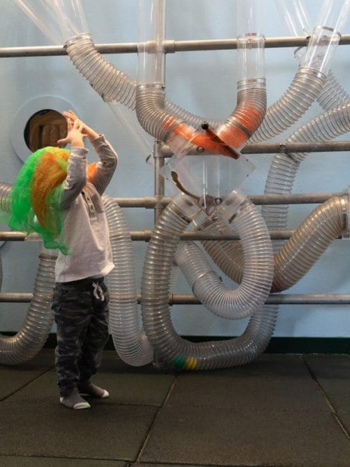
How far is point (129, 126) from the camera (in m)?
2.980
